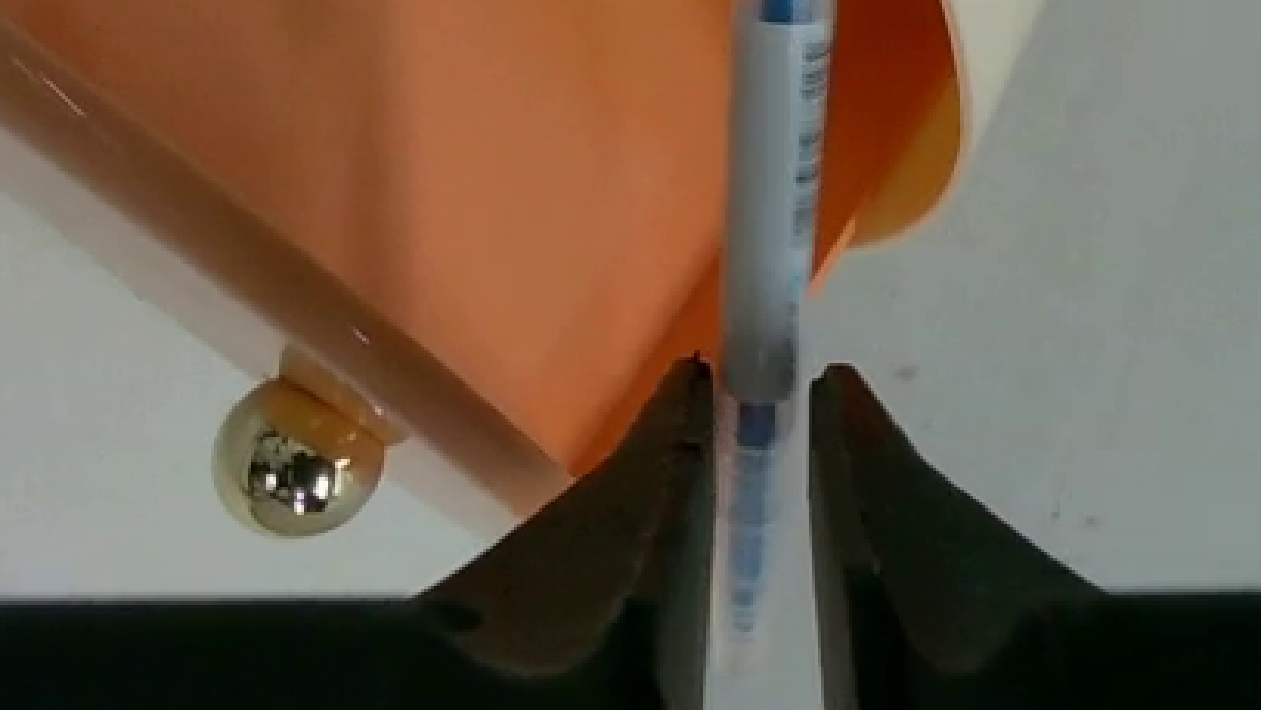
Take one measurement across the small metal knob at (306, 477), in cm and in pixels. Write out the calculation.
True size: about 2.2 cm
Edge pixels: (224, 422), (355, 510)
Size in pixels = sqrt((355 - 224)^2 + (510 - 422)^2) = 158 px
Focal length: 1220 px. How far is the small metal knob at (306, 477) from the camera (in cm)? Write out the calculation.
Depth = focal length * true size / size in pixels = 1220 * 2.2 / 158 = 17.0 cm
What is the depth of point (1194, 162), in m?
0.42
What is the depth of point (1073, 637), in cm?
4.0
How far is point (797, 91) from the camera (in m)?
0.12
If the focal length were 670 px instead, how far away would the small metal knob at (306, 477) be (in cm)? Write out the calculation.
Depth = focal length * true size / size in pixels = 670 * 2.2 / 158 = 9.3 cm
